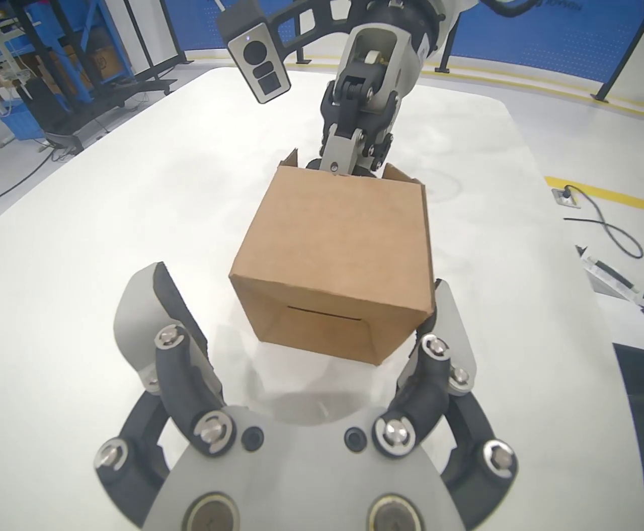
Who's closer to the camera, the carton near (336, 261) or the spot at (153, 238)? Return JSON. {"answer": "carton near (336, 261)"}
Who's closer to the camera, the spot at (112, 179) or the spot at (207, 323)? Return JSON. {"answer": "spot at (207, 323)"}
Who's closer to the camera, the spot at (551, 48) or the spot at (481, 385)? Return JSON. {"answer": "spot at (481, 385)"}
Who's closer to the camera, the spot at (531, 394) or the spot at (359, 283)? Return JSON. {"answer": "spot at (359, 283)"}
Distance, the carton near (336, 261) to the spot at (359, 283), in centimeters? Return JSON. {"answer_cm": 1.3}
